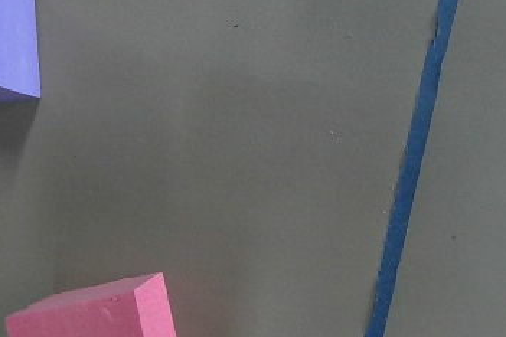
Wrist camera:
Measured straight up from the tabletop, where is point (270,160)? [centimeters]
0.0
